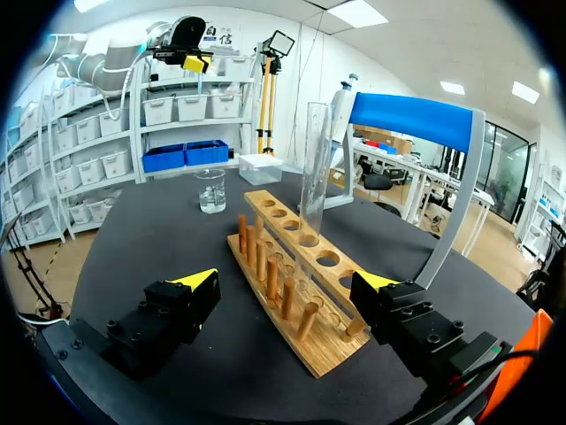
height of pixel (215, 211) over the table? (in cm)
0.0 centimetres
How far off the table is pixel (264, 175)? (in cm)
2.3 centimetres
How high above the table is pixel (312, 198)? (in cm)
13.2 centimetres
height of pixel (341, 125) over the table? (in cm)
19.4 centimetres
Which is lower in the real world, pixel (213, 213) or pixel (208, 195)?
pixel (213, 213)
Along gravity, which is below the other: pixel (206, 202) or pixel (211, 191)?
pixel (206, 202)
